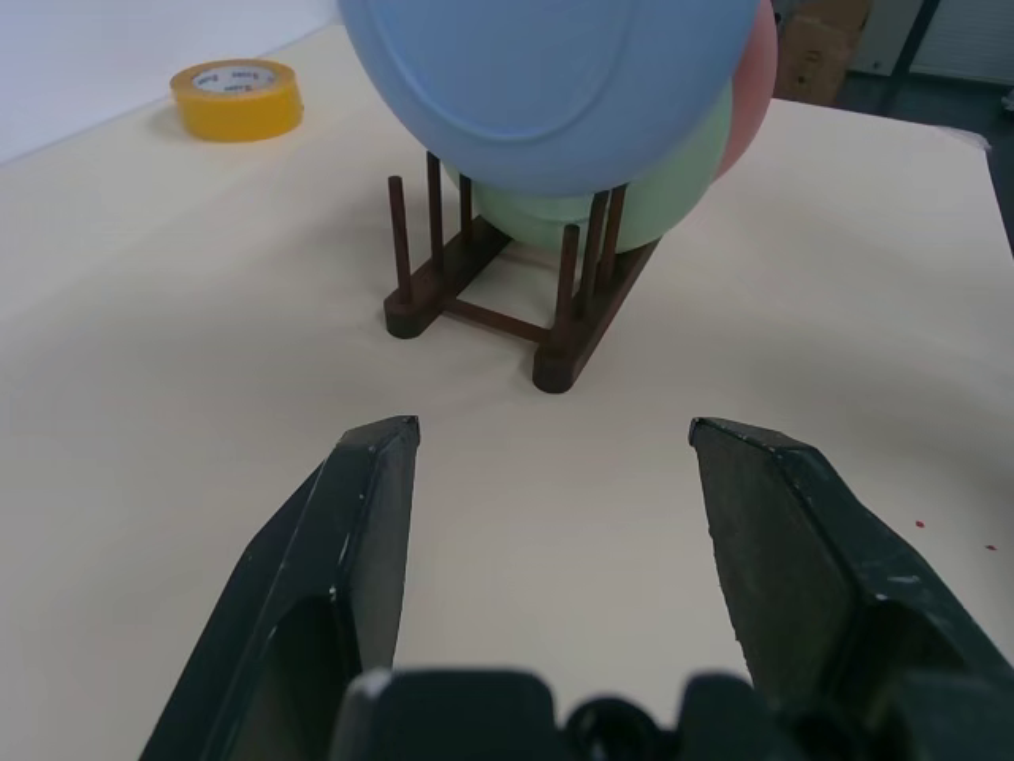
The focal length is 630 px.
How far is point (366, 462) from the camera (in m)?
0.07
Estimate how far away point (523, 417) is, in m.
0.32
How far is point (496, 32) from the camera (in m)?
0.24
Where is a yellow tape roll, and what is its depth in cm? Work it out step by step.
Pixel: (238, 99)
Edge pixels: (178, 105), (299, 95)
Span in the image = √((299 - 178)² + (105 - 95)²) = 121 px
Actual span ≈ 10.0 cm
Distance = focal length × actual span / span in the image = 630 × 10.0 / 121 = 52.1 cm
